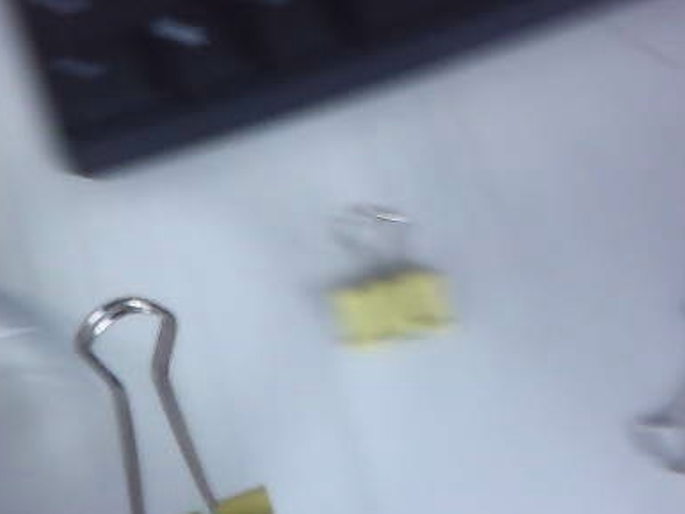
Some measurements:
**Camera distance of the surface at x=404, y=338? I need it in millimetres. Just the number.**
206

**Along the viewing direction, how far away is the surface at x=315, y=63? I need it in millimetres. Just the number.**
207

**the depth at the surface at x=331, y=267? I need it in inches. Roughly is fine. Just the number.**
8

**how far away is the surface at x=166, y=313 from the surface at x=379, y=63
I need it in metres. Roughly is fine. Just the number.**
0.09

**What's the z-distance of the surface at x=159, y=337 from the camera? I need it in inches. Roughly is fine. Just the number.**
8

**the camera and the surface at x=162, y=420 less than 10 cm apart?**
No.

